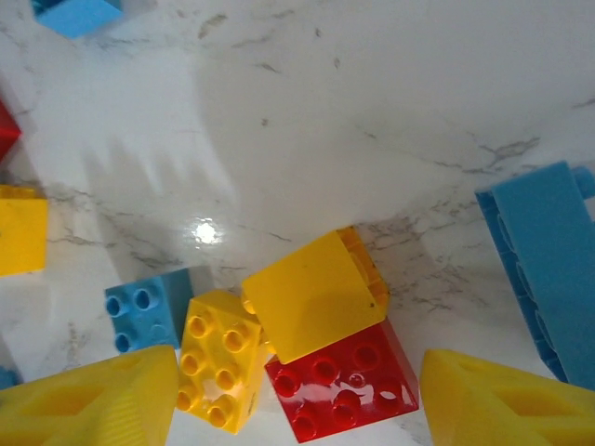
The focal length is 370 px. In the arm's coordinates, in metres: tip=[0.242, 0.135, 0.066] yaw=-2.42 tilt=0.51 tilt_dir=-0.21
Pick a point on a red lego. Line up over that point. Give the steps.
Red lego: pixel (356, 383)
Spot straight below the gripper: (324, 336)
Error right in the picture ≈ 0.008 m
Error up in the picture ≈ -0.018 m
Picture right, in the arm's axes = (cos(yaw), sin(yaw)) = (cos(-2.42), sin(-2.42)) = (-0.751, -0.661)
Picture up, in the arm's axes = (-sin(yaw), cos(yaw)) = (0.661, -0.751)
Move = error right × picture right + error up × picture up = 0.008 × (-0.751, -0.661) + (-0.018) × (0.661, -0.751) = (-0.018, 0.008) m
Target = tip + move = (0.242, 0.135) + (-0.018, 0.008) = (0.224, 0.143) m
Distance to move = √((-0.018)² + 0.008²) = 0.01970 m
Lined up before moving (within 0.02 m)? 0.01970 < 0.02, so yes
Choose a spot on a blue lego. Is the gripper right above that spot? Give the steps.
Blue lego: pixel (535, 213)
Spot straight below the gripper: (324, 336)
Error right in the picture ≈ 0.058 m
Error up in the picture ≈ 0.040 m
Picture right, in the arm's axes = (cos(yaw), sin(yaw)) = (cos(-2.42), sin(-2.42)) = (-0.751, -0.661)
Picture up, in the arm's axes = (-sin(yaw), cos(yaw)) = (0.661, -0.751)
Move = error right × picture right + error up × picture up = 0.058 × (-0.751, -0.661) + 0.040 × (0.661, -0.751) = (-0.017, -0.068) m
Target = tip + move = (0.242, 0.135) + (-0.017, -0.068) = (0.225, 0.067) m
Distance to move = √((-0.017)² + (-0.068)²) = 0.070 m
Lined up (within 0.02 m)? 0.070 ≥ 0.02, so no
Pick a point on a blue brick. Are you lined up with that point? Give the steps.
Blue brick: pixel (72, 19)
Spot straight below the gripper: (324, 336)
Error right in the picture ≈ -0.119 m
Error up in the picture ≈ 0.126 m
Picture right, in the arm's axes = (cos(yaw), sin(yaw)) = (cos(-2.42), sin(-2.42)) = (-0.751, -0.661)
Picture up, in the arm's axes = (-sin(yaw), cos(yaw)) = (0.661, -0.751)
Move = error right × picture right + error up × picture up = -0.119 × (-0.751, -0.661) + 0.126 × (0.661, -0.751) = (0.173, -0.016) m
Target = tip + move = (0.242, 0.135) + (0.173, -0.016) = (0.415, 0.119) m
Distance to move = √(0.173² + (-0.016)²) = 0.174 m
Lined up (within 0.02 m)? 0.174 ≥ 0.02, so no
